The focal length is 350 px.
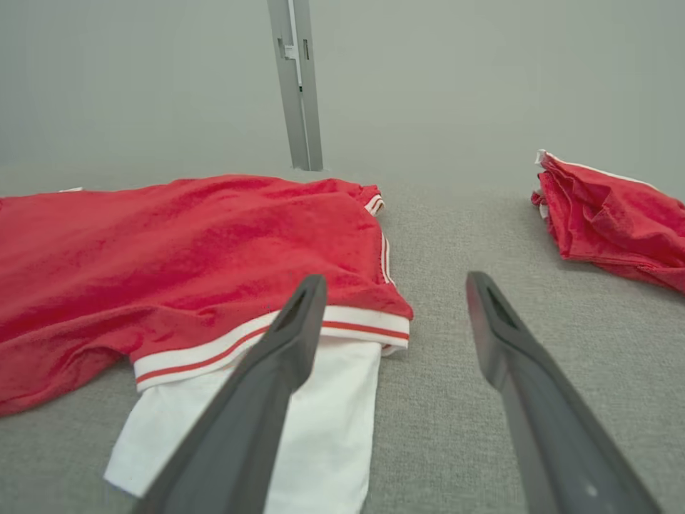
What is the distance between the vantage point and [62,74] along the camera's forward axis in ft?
2.786

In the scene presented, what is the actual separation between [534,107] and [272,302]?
0.690 meters

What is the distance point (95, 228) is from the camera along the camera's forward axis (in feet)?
1.009

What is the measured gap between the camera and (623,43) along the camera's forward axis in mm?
563

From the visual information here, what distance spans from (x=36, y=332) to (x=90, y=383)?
42 millimetres

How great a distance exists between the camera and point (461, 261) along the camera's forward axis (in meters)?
0.294

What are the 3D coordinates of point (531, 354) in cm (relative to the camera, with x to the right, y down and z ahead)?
(4.2, 2.2, 7.4)

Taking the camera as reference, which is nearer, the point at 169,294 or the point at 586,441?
the point at 586,441

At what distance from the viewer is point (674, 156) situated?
25.27 inches

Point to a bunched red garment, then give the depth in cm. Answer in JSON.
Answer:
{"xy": [632, 228], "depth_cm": 24.5}

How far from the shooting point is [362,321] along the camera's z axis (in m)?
0.209

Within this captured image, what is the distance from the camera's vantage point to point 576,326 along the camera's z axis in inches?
9.04

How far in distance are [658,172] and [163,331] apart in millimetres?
919

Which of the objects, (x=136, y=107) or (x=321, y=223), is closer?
(x=321, y=223)

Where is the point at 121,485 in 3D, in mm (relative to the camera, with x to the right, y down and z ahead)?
(-101, 105, 169)

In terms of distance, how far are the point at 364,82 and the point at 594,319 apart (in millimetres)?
636

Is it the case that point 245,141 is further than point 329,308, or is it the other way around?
point 245,141

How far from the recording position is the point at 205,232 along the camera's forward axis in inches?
11.03
